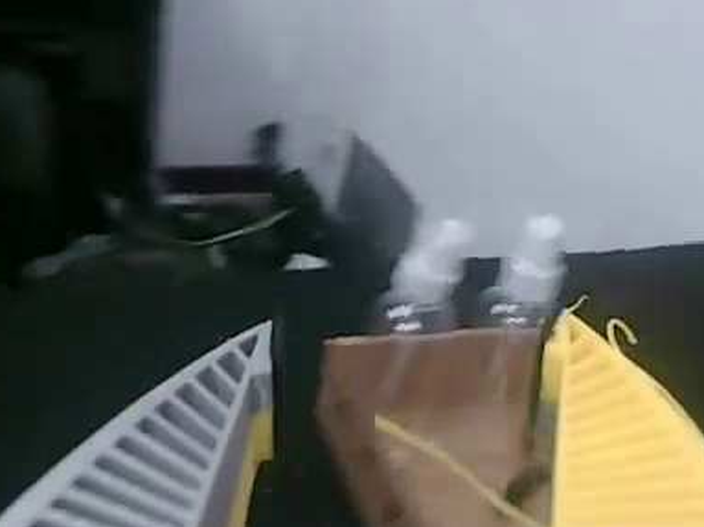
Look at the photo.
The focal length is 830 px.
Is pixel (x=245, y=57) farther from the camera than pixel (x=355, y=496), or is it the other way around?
pixel (x=245, y=57)

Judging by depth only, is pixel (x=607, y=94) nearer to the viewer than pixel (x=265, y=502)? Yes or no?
no

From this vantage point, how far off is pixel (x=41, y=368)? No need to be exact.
Somewhere near 0.46 m.

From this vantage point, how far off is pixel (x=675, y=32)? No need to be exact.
The depth is 0.82 m.

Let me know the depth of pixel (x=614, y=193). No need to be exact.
It's about 0.93 m away.

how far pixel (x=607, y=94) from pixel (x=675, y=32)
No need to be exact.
About 0.11 m apart.

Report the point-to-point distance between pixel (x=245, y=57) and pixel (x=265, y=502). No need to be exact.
I'd say 1.32 m.

